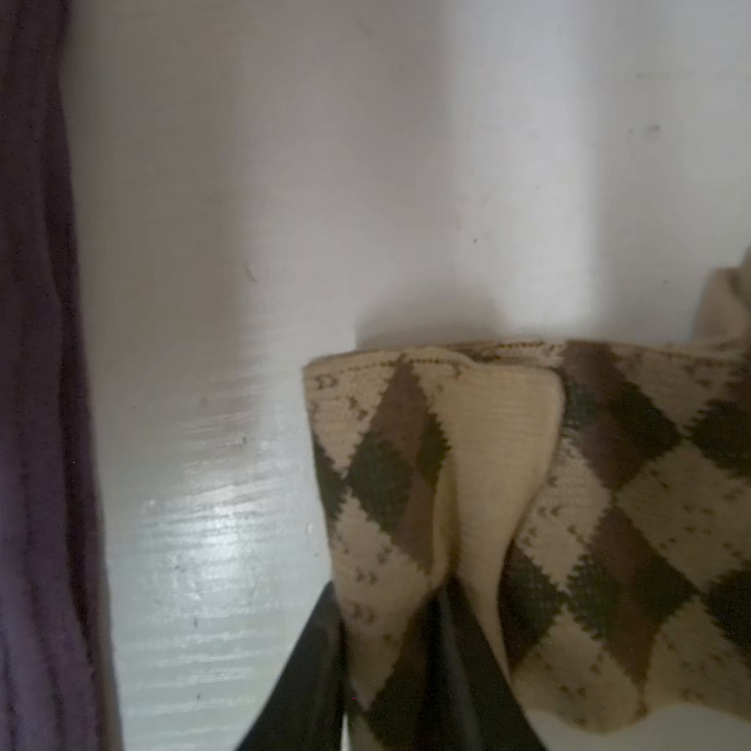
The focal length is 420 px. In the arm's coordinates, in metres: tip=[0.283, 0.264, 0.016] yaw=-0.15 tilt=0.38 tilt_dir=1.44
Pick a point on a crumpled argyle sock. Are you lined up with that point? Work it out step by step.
Crumpled argyle sock: at (686, 520)
Going straight down, the gripper lands at: (381, 607)
Offset right in the image ≈ 0.067 m
Offset up in the image ≈ 0.019 m
Image right, in the arm's axes = (cos(yaw), sin(yaw)) = (cos(-0.15), sin(-0.15)) = (0.989, -0.149)
Image up, in the arm's axes = (-sin(yaw), cos(yaw)) = (0.149, 0.989)
Move = offset right × image right + offset up × image up = 0.067 × (0.989, -0.149) + 0.019 × (0.149, 0.989) = (0.069, 0.009) m
New position = tip + move = (0.283, 0.264) + (0.069, 0.009) = (0.352, 0.273) m
Distance to move = √(0.069² + 0.009²) = 0.070 m
Lined up (within 0.02 m)? 0.070 ≥ 0.02, so no
